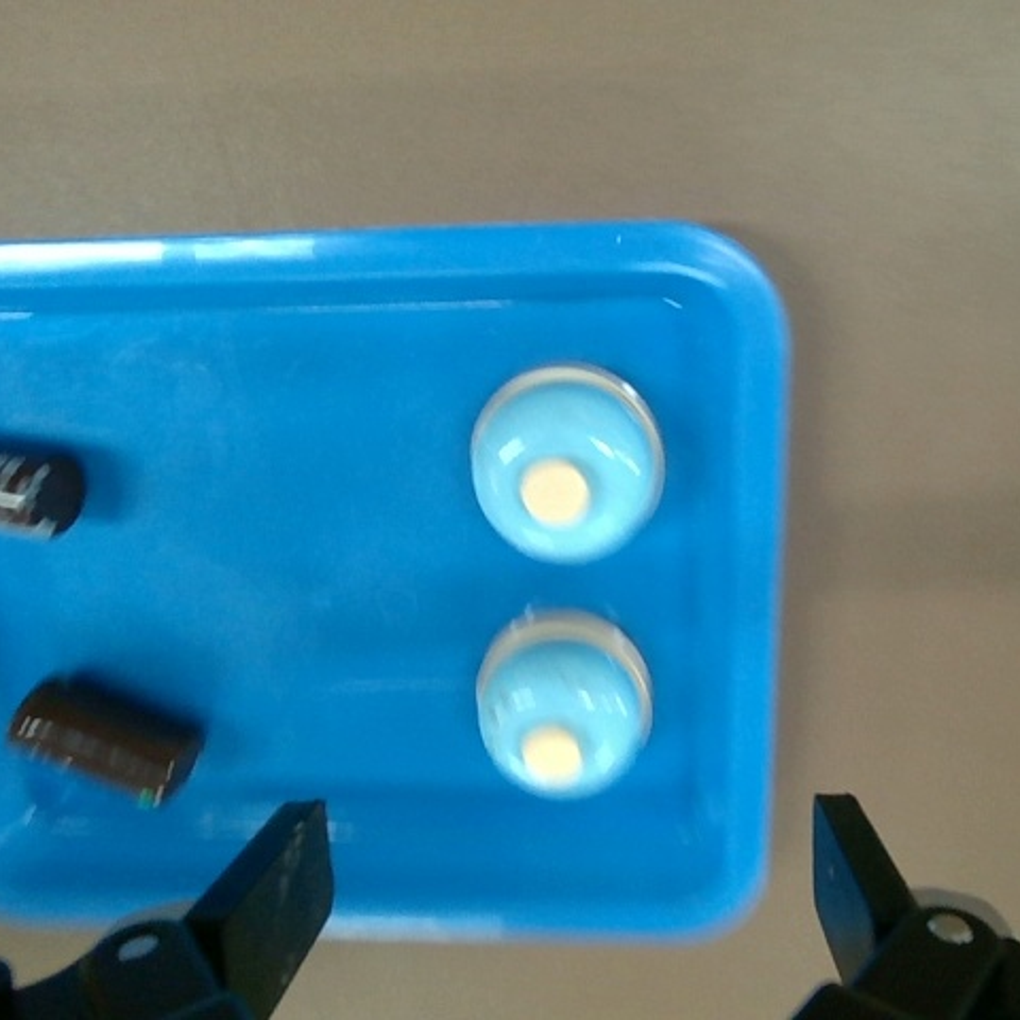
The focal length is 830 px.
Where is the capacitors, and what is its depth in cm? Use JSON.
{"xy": [7, 483], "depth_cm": 27.8}
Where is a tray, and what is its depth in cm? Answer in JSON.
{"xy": [321, 360], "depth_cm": 28.1}
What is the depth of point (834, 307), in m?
0.269
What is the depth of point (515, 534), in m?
0.258
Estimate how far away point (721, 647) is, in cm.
28.6
